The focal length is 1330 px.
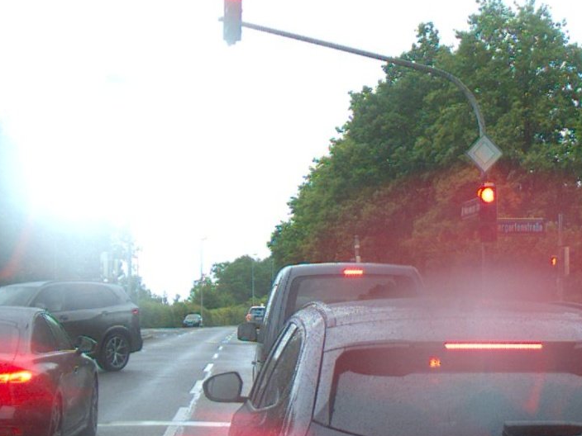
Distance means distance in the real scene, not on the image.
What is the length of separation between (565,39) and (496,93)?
4036 millimetres

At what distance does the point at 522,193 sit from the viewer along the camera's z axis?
190 ft

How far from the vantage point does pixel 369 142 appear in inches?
2694

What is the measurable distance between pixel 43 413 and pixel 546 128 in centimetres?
5361

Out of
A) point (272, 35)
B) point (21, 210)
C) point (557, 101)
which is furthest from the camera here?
point (21, 210)

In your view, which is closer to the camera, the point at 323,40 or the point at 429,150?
the point at 323,40

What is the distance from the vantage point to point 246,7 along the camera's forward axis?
766 inches

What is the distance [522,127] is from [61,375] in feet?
160

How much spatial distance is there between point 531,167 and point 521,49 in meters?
5.73

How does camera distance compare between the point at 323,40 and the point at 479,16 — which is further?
the point at 479,16

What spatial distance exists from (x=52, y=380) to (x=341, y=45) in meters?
9.92

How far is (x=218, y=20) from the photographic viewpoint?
773 inches

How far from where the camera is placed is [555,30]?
198 feet

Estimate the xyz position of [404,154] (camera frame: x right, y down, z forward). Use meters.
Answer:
(5.54, -2.91, 65.04)

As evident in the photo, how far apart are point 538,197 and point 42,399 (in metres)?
48.6

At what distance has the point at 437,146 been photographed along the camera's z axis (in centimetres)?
6045

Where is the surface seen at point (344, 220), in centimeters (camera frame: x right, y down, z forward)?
(264, 14, 6582)

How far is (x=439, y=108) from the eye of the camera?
7369cm

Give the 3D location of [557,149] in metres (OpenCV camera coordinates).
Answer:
(11.63, -2.85, 58.33)

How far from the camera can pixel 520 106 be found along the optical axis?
6284 cm

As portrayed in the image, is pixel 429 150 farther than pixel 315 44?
Yes

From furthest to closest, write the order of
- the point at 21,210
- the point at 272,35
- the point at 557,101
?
the point at 21,210
the point at 557,101
the point at 272,35

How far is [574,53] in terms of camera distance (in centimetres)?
6130
